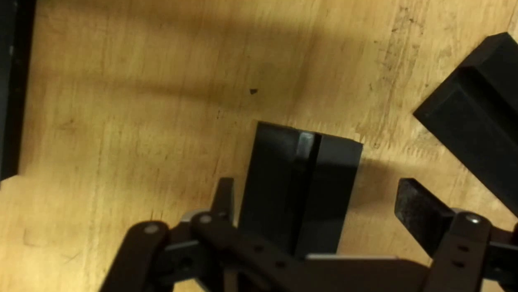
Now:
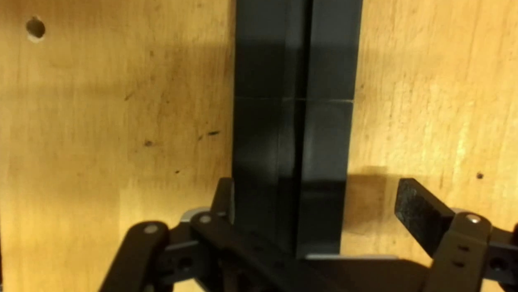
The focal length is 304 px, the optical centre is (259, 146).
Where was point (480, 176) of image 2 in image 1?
hidden
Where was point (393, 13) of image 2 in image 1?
[102, 57]
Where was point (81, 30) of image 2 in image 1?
out of view
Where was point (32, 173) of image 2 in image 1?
out of view
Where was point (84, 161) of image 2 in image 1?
out of view
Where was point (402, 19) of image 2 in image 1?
[111, 64]
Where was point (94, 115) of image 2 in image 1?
out of view
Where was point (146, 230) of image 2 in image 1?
on the gripper
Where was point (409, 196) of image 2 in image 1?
on the gripper
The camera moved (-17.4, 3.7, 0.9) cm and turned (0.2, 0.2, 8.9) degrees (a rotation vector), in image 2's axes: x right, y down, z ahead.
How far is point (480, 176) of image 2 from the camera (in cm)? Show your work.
In image 1: hidden, so can't triangulate
Depth by eye ≈ 18.8 cm
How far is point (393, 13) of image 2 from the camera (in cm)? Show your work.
In image 1: (102, 57)
Lens distortion: small
Corrected for the turn = (102, 57) rotated by (-0.2, -0.2, -8.9) degrees = (89, 83)
Shift in x = 89 - 393 = -304 px
Pixels from centre = 89 - 259 = -170 px
Depth = (focal length * move right - pixels from centre * move ahead) / shift = (304 * (-17.4) - (-170) * 0.9) / (-304) = (-5289.6 - (-153)) / (-304) = -5136.6 / (-304) = 16.9 cm
